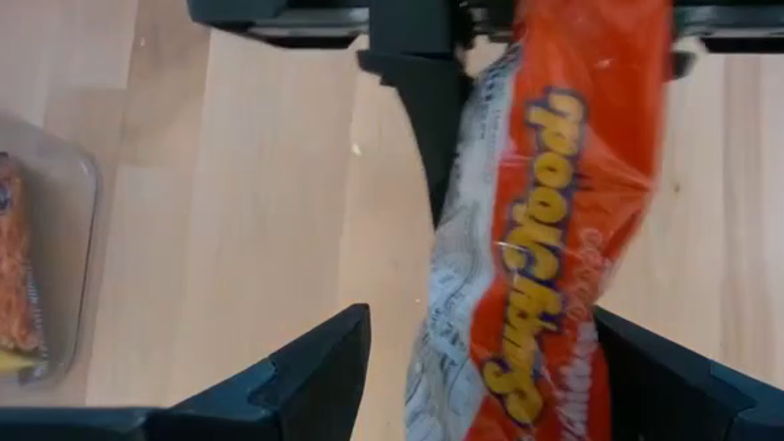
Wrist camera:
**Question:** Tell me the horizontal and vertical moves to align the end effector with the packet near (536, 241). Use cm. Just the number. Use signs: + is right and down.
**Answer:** (1, -3)

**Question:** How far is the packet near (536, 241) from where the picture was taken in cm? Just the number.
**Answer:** 8

